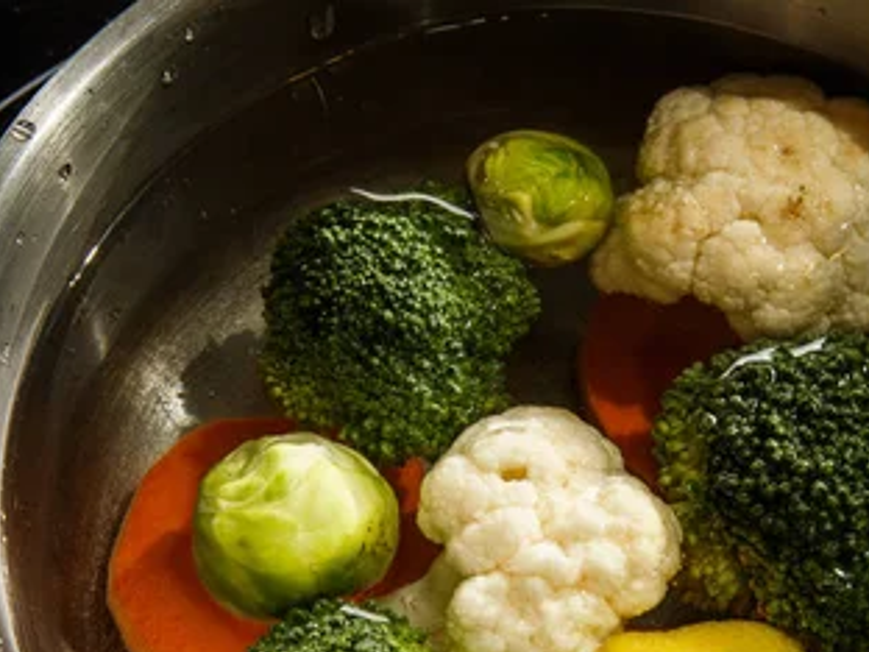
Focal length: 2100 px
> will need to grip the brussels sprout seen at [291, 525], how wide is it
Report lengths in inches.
1.4 inches
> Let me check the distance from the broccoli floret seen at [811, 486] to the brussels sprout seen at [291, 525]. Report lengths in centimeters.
8.8 centimeters
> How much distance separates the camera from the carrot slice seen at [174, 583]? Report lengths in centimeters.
38.0 centimeters
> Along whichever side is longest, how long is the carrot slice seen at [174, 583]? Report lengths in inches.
2.4 inches
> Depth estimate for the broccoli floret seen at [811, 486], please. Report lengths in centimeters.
35.2 centimeters
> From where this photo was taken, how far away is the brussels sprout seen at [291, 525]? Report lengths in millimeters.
355 millimeters
